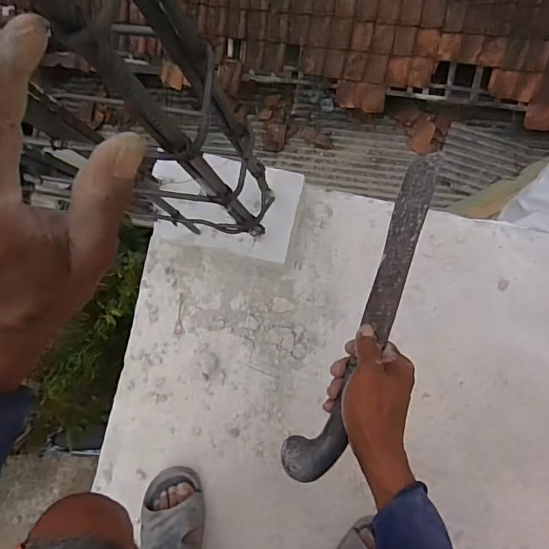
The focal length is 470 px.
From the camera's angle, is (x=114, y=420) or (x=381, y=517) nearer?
(x=381, y=517)

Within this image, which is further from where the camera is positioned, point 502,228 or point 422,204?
point 502,228

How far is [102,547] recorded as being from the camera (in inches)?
16.79

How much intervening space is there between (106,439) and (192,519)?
219 mm

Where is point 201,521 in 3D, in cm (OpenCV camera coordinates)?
(-12.4, 41.7, 80.4)

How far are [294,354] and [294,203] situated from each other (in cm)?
26.8

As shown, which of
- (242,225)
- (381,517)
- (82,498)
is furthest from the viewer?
(242,225)

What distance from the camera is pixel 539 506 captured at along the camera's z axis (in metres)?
0.778

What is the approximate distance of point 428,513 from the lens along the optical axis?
0.368 meters

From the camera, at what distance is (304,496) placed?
83.6 cm

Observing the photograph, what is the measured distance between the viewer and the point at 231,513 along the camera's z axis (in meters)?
0.844

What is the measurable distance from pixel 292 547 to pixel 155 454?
0.289 meters

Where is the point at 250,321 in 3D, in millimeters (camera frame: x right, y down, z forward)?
(-43, 84, 855)

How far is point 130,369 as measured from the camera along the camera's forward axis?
88.3 cm

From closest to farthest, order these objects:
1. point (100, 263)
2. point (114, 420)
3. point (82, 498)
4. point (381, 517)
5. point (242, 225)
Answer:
point (100, 263) < point (381, 517) < point (82, 498) < point (242, 225) < point (114, 420)

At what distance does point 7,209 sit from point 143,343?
0.728 meters

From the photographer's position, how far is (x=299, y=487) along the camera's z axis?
842mm

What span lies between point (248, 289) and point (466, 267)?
0.389 metres

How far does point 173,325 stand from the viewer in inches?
34.61

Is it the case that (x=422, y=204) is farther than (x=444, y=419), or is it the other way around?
(x=444, y=419)

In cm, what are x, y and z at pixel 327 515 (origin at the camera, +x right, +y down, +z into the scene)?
(9.1, 41.9, 82.3)

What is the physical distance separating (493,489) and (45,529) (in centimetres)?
68.9

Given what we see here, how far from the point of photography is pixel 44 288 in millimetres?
214
